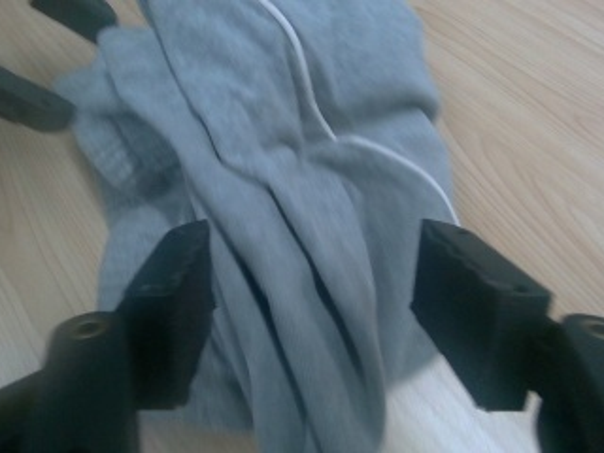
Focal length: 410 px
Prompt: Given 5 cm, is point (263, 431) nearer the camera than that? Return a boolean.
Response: False

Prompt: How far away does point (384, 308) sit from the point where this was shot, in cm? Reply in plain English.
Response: In this image, the depth of point (384, 308) is roughly 15.5 cm.

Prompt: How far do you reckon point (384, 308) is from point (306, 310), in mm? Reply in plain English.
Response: The segment joining point (384, 308) and point (306, 310) has a length of 45 mm.

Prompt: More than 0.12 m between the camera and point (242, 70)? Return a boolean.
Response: True

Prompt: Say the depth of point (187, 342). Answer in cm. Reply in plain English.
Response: Relative to the camera, point (187, 342) sits at a depth of 7.5 cm.

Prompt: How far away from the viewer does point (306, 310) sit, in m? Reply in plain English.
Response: Relative to the camera, point (306, 310) sits at a depth of 0.121 m.

